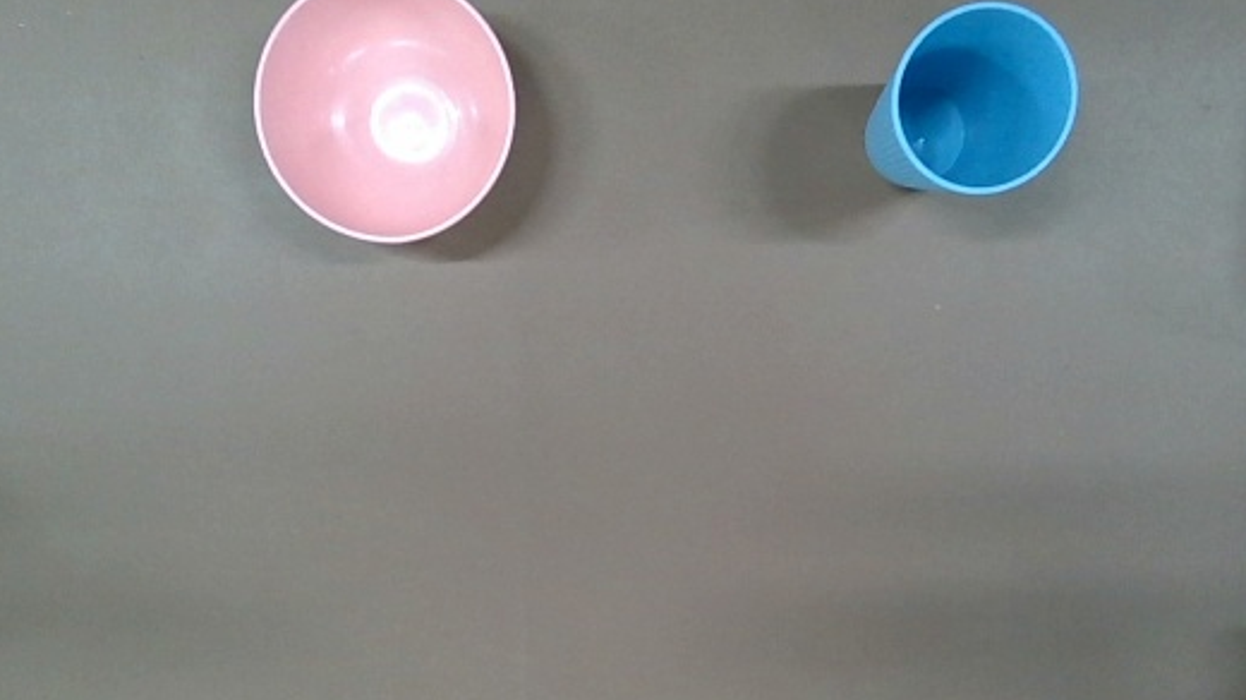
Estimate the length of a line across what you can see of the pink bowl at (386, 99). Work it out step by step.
True size ≈ 13.5 cm
Edges: (267, 46), (503, 164)
Apparent size = √((503 - 267)² + (164 - 46)²) = 264 px
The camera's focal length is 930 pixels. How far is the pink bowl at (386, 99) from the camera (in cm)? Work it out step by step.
Distance = focal length · true size / apparent size = 930 · 13.5 / 264 = 47.6 cm
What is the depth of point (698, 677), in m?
0.57
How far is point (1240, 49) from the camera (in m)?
0.50
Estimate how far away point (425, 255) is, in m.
0.54
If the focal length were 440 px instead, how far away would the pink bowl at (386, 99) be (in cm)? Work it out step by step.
Distance = focal length · true size / apparent size = 440 · 13.5 / 264 = 22.5 cm
